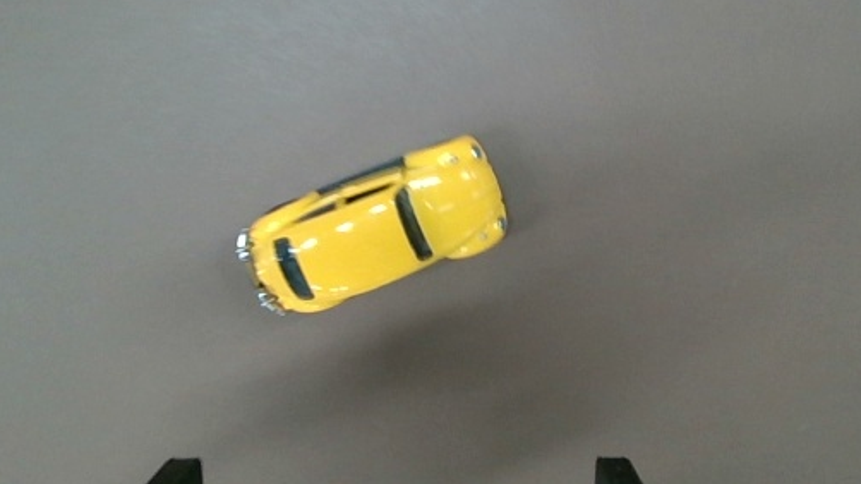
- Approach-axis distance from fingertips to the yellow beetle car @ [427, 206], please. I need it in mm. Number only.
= 98
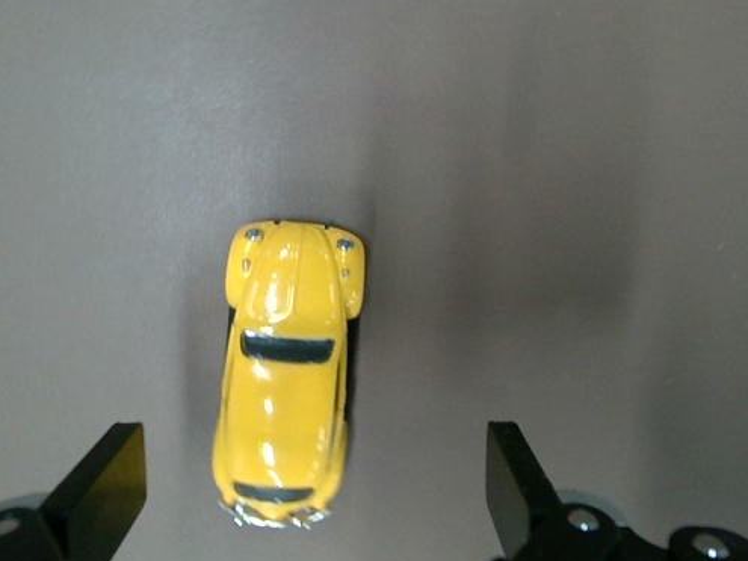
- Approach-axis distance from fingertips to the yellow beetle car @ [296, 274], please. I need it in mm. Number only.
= 29
